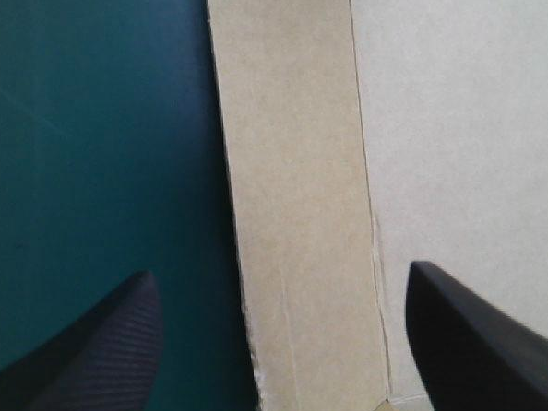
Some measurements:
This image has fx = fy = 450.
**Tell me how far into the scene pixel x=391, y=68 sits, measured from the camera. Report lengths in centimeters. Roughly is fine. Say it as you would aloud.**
Twenty-six centimetres

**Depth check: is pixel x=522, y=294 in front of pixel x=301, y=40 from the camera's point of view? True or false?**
False

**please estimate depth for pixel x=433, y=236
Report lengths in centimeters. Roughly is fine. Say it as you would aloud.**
Twenty-seven centimetres

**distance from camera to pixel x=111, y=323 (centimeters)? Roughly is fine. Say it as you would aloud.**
Nine centimetres

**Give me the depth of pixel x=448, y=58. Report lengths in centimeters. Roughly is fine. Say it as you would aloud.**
Twenty-six centimetres

